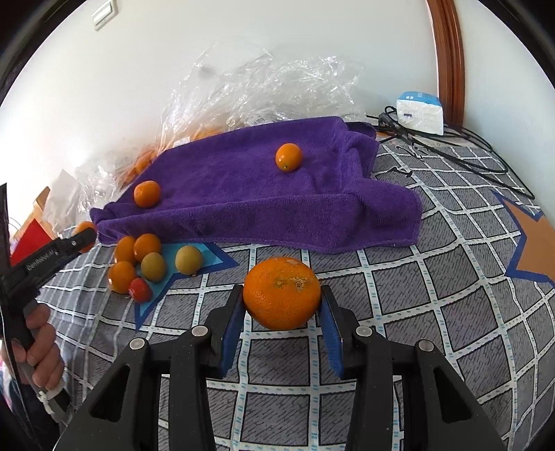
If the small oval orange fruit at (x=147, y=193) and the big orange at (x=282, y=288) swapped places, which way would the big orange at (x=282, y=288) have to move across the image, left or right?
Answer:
left
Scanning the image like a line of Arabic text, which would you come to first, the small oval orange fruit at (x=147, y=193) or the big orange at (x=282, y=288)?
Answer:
the big orange
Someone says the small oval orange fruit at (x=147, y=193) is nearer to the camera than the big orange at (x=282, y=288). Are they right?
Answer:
no
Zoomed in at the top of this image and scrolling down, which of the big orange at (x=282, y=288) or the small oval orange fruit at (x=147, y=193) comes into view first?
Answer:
the small oval orange fruit
